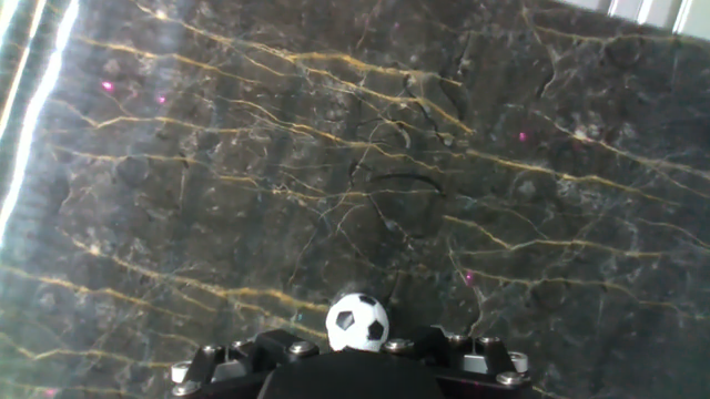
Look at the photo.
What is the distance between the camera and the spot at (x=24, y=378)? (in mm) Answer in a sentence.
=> The spot at (x=24, y=378) is at a depth of 310 millimeters.
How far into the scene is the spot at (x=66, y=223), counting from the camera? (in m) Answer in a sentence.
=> The spot at (x=66, y=223) sits 0.307 meters from the camera.
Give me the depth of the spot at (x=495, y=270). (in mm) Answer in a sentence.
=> The camera sees the spot at (x=495, y=270) at a depth of 297 millimeters.
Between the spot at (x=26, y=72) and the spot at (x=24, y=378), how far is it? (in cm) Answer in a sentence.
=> Measured point to point, the spot at (x=24, y=378) and the spot at (x=26, y=72) are 18.8 centimeters apart.
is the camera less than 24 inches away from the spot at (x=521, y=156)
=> Yep.
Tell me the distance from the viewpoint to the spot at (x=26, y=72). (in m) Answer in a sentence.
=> The camera sees the spot at (x=26, y=72) at a depth of 0.305 meters.
